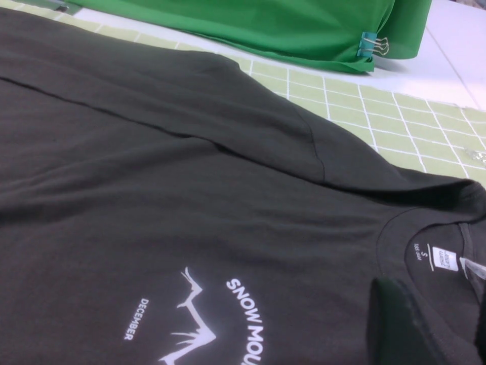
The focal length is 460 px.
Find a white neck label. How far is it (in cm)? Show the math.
Location: (444, 257)
Endpoints: (432, 256), (456, 261)
Size in the image = √((456 - 432)² + (261 - 256)²) = 25 px
Real size ≈ 2.0 cm
Depth = focal length · real size / size in the image = 460 · 2.0 / 25 = 36.8 cm
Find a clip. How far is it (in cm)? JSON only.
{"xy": [369, 45], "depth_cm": 64.4}
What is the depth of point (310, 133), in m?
0.460
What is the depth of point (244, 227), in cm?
33.9
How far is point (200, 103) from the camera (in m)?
0.456
